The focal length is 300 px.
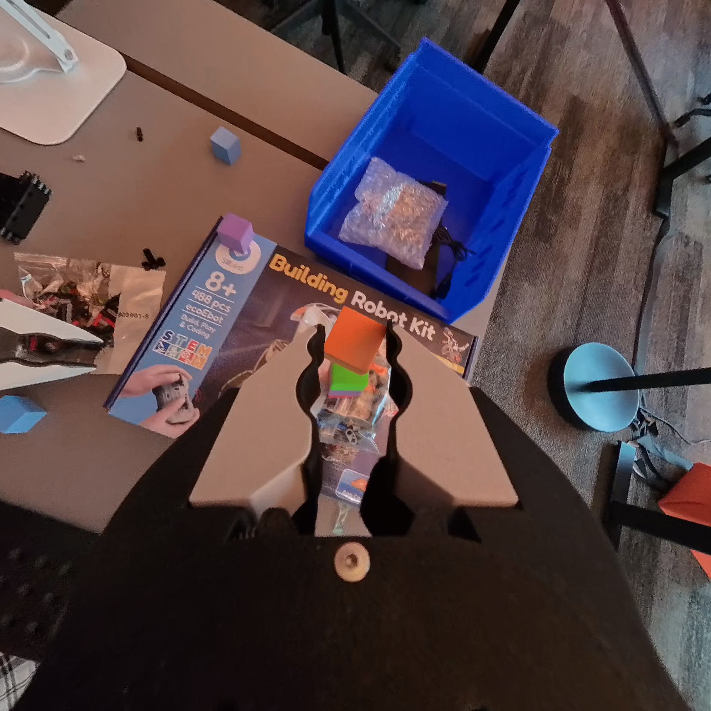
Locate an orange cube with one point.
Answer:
(356, 340)

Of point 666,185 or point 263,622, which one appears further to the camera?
point 666,185

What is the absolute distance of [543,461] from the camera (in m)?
0.07

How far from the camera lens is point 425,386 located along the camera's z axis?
0.09 meters

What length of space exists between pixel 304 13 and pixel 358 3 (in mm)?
459

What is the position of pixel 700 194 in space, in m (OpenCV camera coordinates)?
(1.968, -0.919, 1.704)

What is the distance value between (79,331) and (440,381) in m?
0.31

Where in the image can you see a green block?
(348, 379)

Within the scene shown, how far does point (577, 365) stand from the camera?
1.24 meters

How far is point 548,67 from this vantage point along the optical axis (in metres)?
1.67

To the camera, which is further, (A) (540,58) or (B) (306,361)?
(A) (540,58)

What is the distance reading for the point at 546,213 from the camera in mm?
1455

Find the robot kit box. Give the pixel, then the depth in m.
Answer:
[238,307], 0.306 m

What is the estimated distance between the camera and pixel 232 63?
1.404 ft

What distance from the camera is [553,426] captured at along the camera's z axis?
123.4 cm

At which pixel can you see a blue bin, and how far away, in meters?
(461, 115), 0.420 meters

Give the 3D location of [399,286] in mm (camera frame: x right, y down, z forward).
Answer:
(52, -82, 356)

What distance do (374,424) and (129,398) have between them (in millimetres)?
225

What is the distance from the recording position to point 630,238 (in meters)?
1.53

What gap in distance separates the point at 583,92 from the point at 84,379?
8.463 ft

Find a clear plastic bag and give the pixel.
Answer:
(354, 419)
